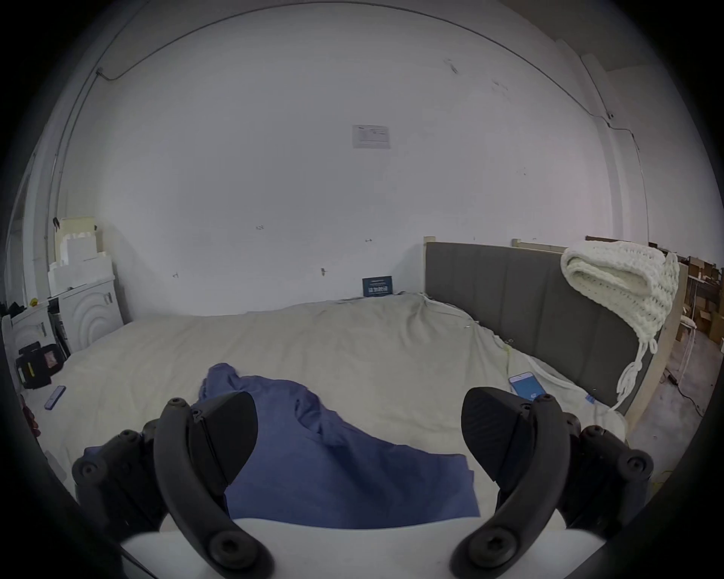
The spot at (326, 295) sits 123 centimetres from the camera.
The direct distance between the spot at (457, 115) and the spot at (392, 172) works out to 73 centimetres.
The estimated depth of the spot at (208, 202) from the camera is 98 centimetres.
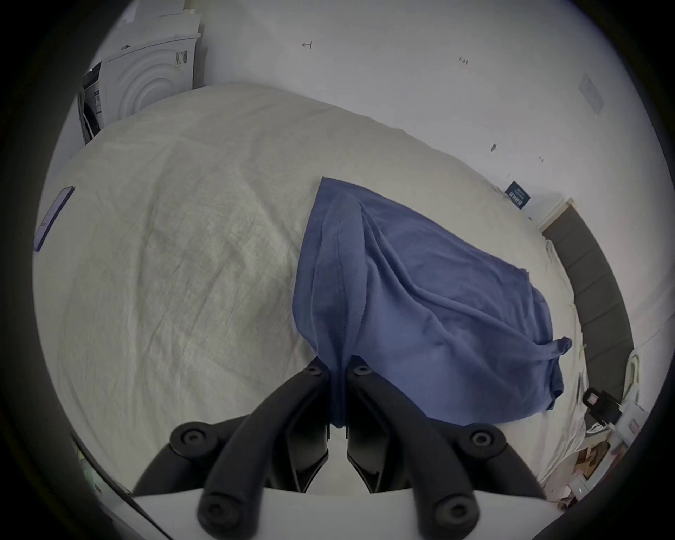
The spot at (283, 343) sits 16 centimetres from the camera.
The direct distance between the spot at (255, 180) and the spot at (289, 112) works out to 38 centimetres.
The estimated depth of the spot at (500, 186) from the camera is 77 centimetres.
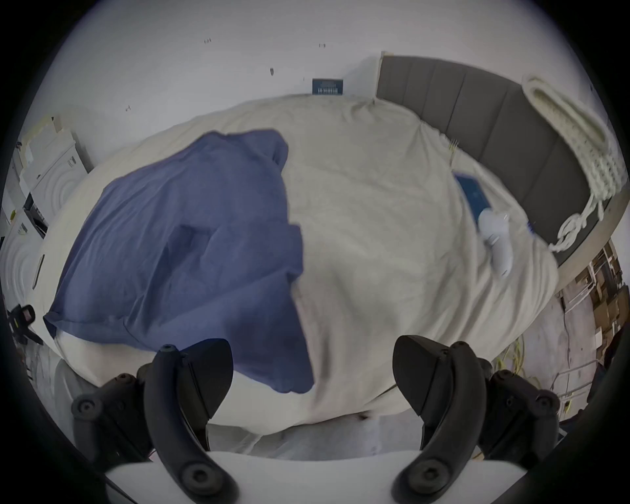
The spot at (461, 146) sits 35 centimetres from the camera.
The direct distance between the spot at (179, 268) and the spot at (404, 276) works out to 28 centimetres.
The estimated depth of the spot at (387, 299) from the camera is 18 centimetres.
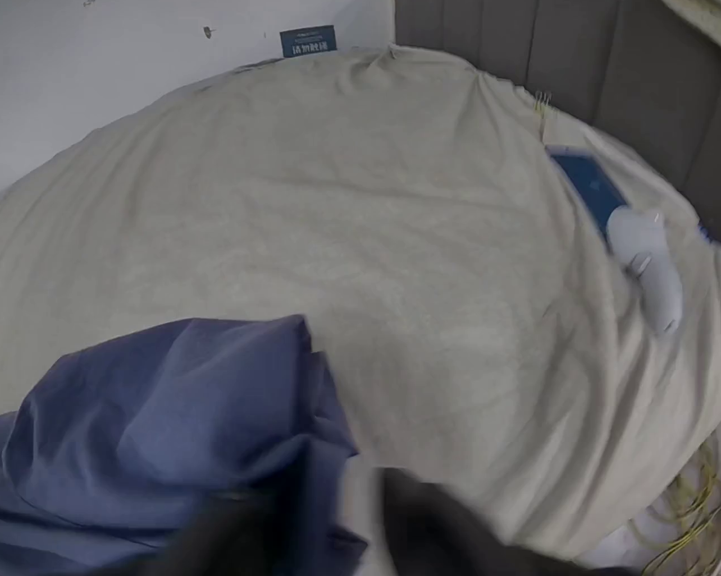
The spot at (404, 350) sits 18 centimetres from the camera.
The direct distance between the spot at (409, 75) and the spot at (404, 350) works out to 59 centimetres.
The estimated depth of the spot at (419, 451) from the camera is 15 centimetres.
